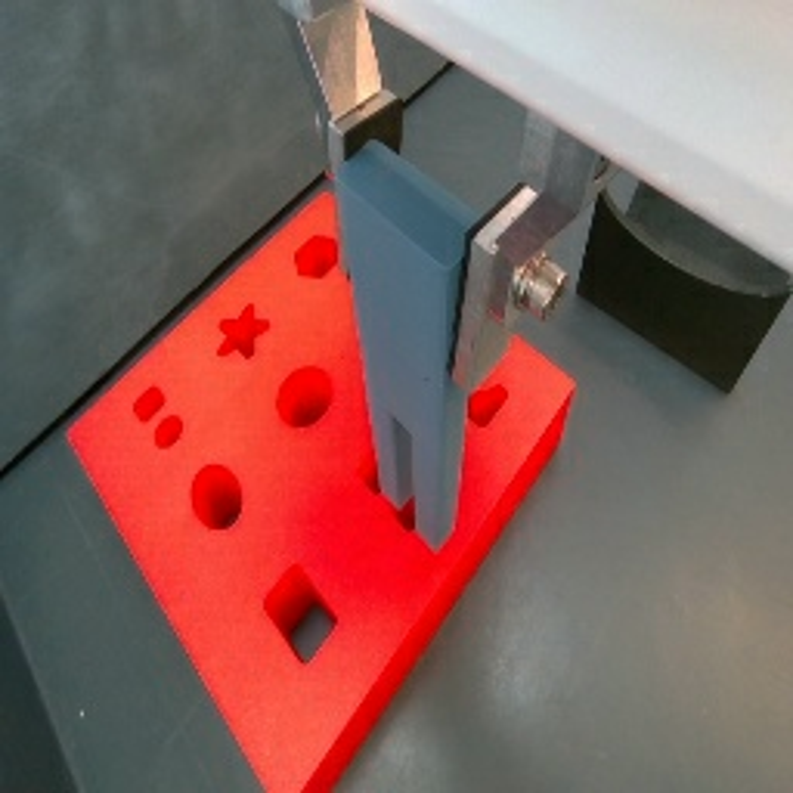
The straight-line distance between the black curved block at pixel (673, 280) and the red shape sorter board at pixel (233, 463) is 11.5in.
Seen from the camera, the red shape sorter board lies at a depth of 11.3in.
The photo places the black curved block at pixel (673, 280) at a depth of 12.3in.
